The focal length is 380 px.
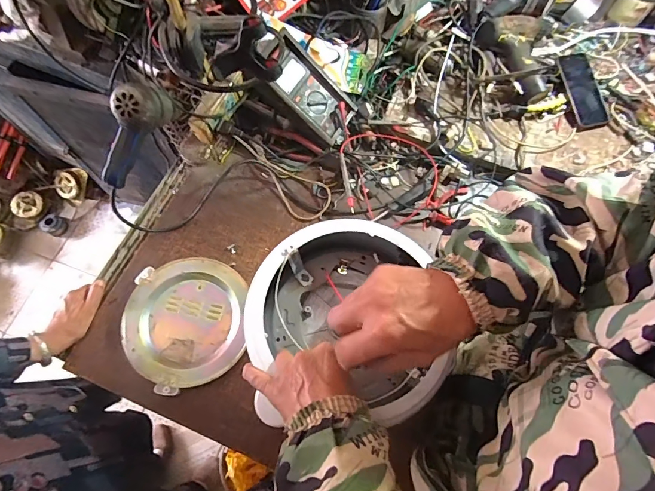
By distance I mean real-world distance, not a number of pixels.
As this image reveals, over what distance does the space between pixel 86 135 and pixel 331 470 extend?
105.1cm

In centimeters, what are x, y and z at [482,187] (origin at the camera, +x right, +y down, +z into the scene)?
(30.6, -11.5, 74.7)

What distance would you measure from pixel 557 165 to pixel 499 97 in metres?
0.175

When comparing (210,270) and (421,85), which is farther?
(421,85)

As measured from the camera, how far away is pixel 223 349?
595mm

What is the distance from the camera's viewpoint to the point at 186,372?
0.576 meters

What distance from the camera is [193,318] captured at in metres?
0.614

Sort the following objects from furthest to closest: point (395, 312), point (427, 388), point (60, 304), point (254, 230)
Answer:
point (60, 304) → point (254, 230) → point (427, 388) → point (395, 312)

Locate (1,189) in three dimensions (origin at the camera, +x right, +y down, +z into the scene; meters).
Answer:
(-1.181, -0.203, 1.373)

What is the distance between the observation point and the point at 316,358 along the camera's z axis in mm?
388

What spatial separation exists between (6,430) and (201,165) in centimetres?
49.1

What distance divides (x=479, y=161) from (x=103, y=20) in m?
0.747

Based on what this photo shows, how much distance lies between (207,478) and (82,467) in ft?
2.751

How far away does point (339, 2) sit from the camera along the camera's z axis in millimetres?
841

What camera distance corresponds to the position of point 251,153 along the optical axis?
0.741 metres

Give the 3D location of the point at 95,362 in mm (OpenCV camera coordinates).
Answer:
(-356, 180, 581)

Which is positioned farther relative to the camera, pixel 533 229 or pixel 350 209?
pixel 350 209

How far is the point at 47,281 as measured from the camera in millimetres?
1345

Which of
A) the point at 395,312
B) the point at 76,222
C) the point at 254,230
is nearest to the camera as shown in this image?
the point at 395,312

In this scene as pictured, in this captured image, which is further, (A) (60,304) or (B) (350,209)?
(A) (60,304)

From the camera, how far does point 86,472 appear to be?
16.56 inches

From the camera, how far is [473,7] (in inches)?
31.14

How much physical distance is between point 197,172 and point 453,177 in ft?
1.628
